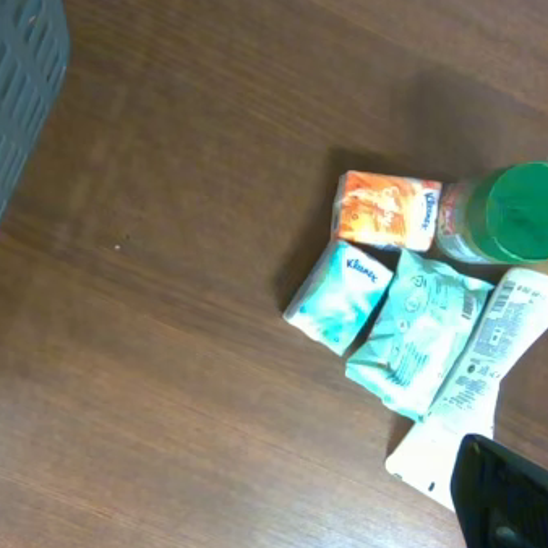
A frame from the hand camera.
Q1. In photo terms, if a rope tied to the orange packet at (385, 208) is pulled rightwards, does the orange packet at (385, 208) move toward the centre or away from the centre?
A1. away from the centre

Q2. Suppose the image is mirrored across its vertical midline. Is the orange packet at (385, 208) then right or left of centre?
A2. left

Q3. If the small green packet at (420, 331) is the target, which direction of camera turn would worsen the aim, right or left?
A3. left

